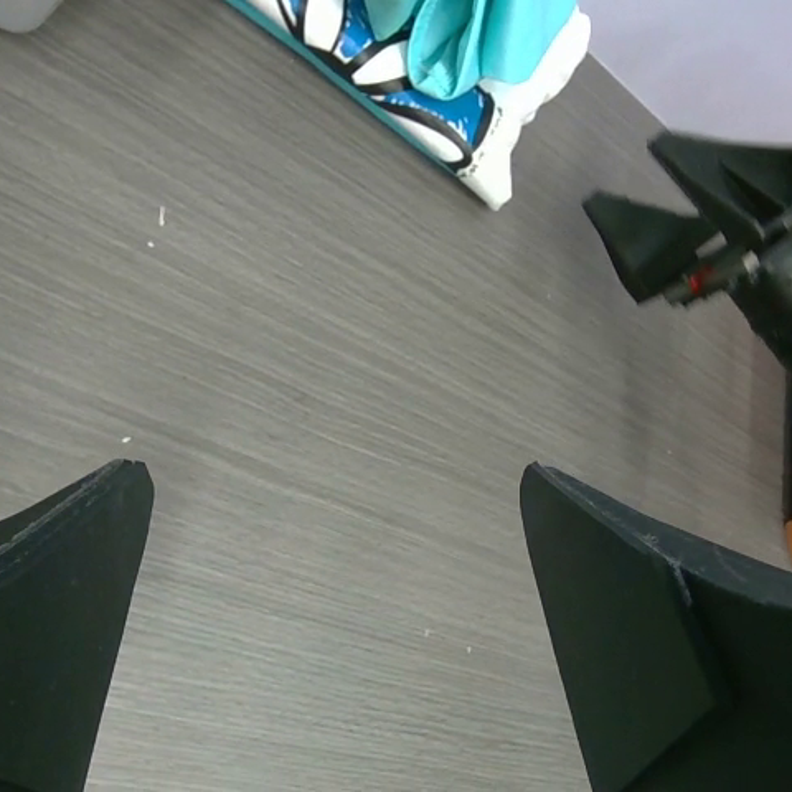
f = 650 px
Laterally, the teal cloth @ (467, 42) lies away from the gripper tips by 7 cm to the right.
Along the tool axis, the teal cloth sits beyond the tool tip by 32 cm.
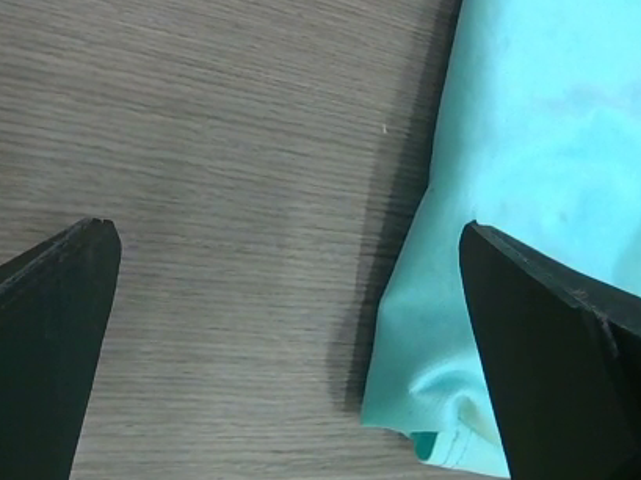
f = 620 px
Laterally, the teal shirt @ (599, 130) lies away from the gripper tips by 13 cm to the right.
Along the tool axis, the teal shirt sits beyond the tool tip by 10 cm.
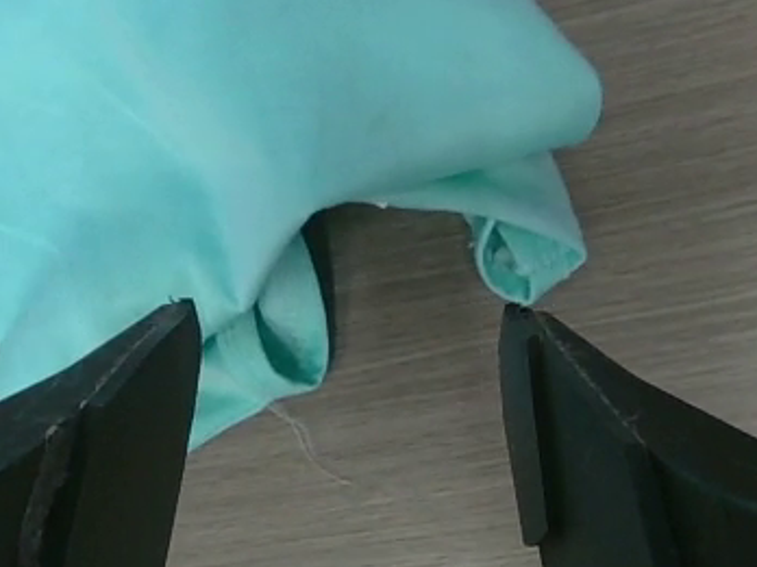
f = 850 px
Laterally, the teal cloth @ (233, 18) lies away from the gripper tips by 3 cm to the left.
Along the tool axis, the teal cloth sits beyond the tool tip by 12 cm.
